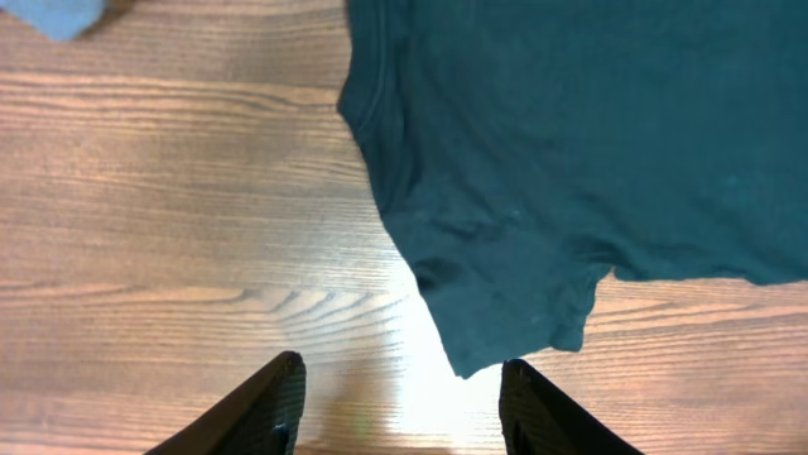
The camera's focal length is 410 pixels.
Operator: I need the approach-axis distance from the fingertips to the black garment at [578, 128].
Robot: 22 cm
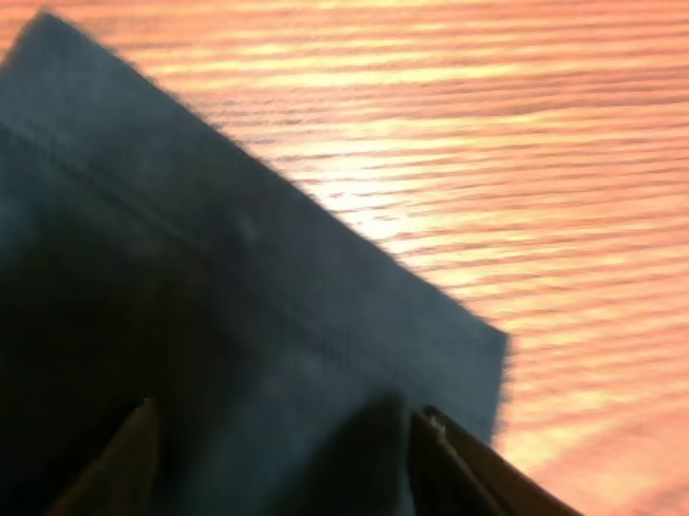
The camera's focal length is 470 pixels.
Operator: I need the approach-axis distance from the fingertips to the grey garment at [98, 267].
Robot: 2 cm
